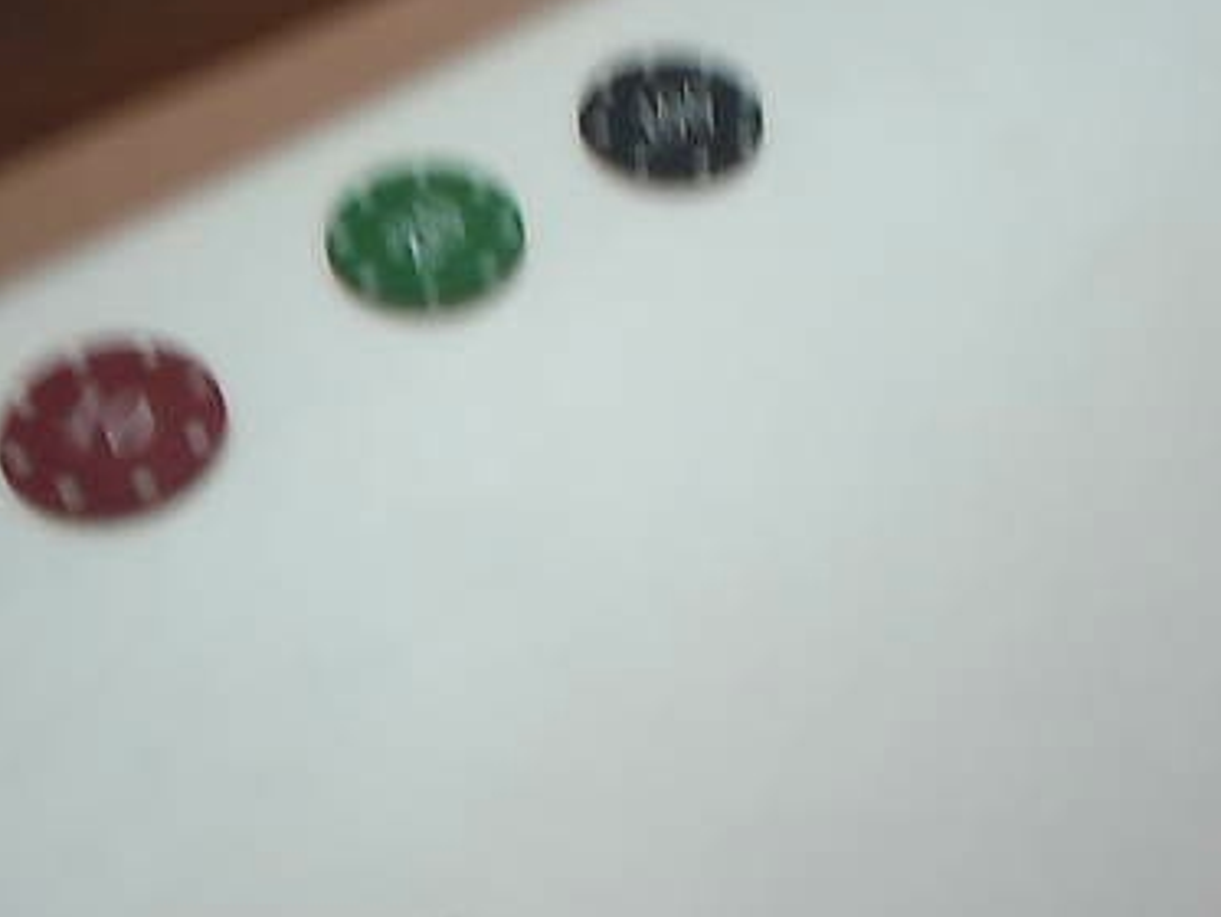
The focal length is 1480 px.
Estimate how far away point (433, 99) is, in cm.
31.3
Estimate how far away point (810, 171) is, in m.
0.304
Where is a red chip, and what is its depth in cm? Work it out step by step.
Location: (112, 427)
Opposite edges: (7, 484), (215, 380)
Size in pixels = sqrt((215 - 7)^2 + (484 - 380)^2) = 233 px
Real size ≈ 3.9 cm
Depth = focal length * real size / size in pixels = 1480 * 3.9 / 233 = 24.8 cm
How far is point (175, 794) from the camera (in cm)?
22.2
